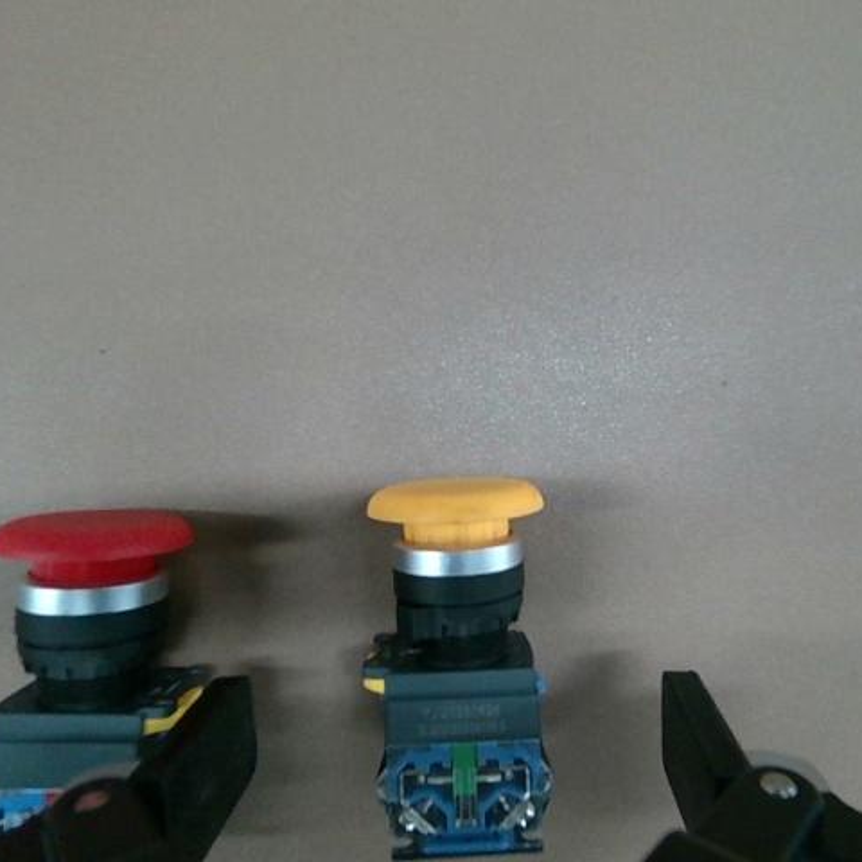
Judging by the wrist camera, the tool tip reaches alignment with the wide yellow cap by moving up.
